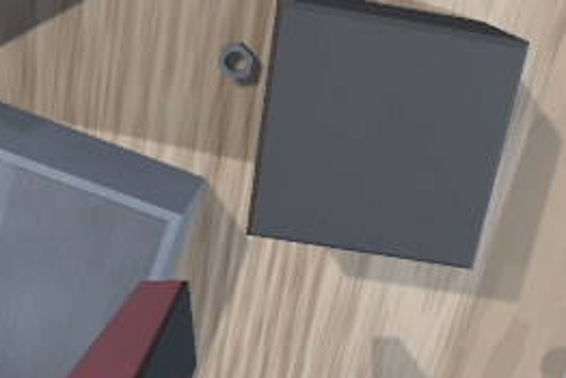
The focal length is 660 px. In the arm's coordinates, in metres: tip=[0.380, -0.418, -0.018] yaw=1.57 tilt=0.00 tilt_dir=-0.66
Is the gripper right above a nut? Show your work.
Nut: at (227, 68)
Where the gripper would land: (390, 226)
Gap right in the image ≈ -0.045 m
Gap up in the image ≈ 0.030 m
Image right, in the arm's axes = (cos(yaw), sin(yaw)) = (cos(1.57), sin(1.57)) = (0.001, 1.000)
Image up, in the arm's axes = (-sin(yaw), cos(yaw)) = (-1.000, 0.001)
Move = gap right × image right + gap up × image up = -0.045 × (0.001, 1.000) + 0.030 × (-1.000, 0.001) = (-0.030, -0.045) m
Target = tip + move = (0.380, -0.418) + (-0.030, -0.045) = (0.350, -0.463) m
Distance to move = √((-0.030)² + (-0.045)²) = 0.054 m
Lined up (within 0.02 m)? 0.054 ≥ 0.02, so no
